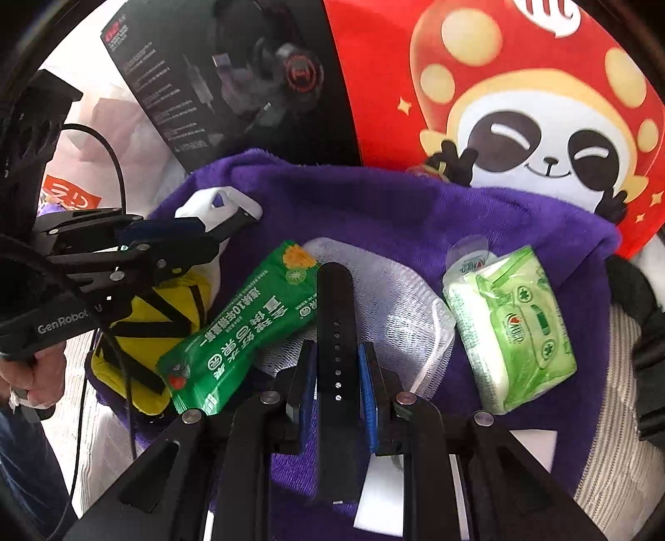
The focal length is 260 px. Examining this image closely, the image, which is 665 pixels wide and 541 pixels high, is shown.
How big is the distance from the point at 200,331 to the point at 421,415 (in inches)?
5.21

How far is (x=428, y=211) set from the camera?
0.14 meters

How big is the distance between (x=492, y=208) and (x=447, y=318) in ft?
0.22

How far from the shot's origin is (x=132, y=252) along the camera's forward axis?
98 mm

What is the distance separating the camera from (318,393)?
10.4 cm

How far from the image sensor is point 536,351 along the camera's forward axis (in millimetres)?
83

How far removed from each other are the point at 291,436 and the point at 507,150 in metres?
0.16

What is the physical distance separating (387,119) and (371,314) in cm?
10.9

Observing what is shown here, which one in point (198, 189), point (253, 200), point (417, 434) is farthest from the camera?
point (198, 189)

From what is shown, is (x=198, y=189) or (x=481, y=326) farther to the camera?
(x=198, y=189)

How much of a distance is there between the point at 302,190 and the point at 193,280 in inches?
3.83

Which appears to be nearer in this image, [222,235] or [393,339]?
[393,339]

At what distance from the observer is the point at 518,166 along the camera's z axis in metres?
0.10

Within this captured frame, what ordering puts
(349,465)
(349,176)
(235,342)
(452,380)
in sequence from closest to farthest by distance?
(349,465) → (452,380) → (235,342) → (349,176)

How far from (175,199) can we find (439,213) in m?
0.22

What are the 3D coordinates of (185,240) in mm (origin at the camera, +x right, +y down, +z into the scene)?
(-82, -18, 126)

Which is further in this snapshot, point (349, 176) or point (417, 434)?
point (349, 176)

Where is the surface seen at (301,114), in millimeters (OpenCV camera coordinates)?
(-21, -104, 149)

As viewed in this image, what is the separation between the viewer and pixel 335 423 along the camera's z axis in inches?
3.79

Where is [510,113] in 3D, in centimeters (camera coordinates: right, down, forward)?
(8.3, -7.6, 8.3)

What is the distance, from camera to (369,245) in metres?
0.16

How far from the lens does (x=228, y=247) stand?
0.616ft

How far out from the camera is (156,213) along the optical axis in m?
0.19
